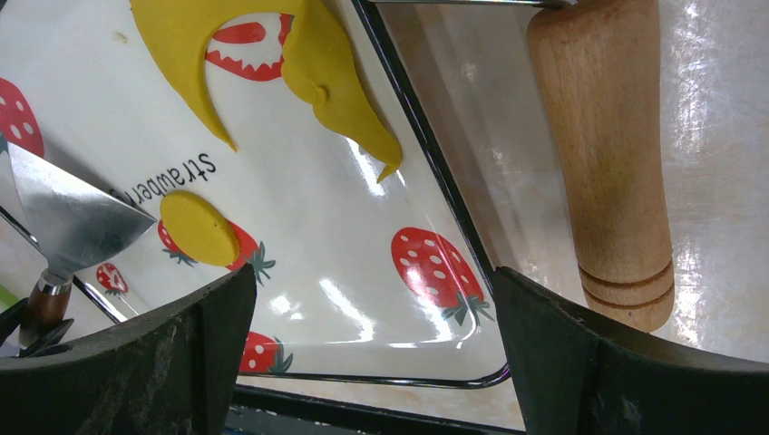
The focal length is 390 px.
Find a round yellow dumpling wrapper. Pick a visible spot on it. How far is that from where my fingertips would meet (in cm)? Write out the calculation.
Where the fingertips would meet: at (374, 274), depth ~ 14.9 cm
Round yellow dumpling wrapper: at (199, 228), depth ~ 23.5 cm
Ahead = object depth - fingertip depth = 23.5 - 14.9 = 8.6 cm
Right of the fingertips ~ -10.8 cm
Down from the fingertips ~ -1.5 cm
Total distance = sqrt(ahead**2 + right**2 + down**2) = sqrt(8.6**2 + (-10.8)**2 + (-1.5)**2) = 13.9 cm
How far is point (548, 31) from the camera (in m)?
0.091
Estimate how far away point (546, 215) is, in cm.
15.4
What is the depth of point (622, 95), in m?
0.092
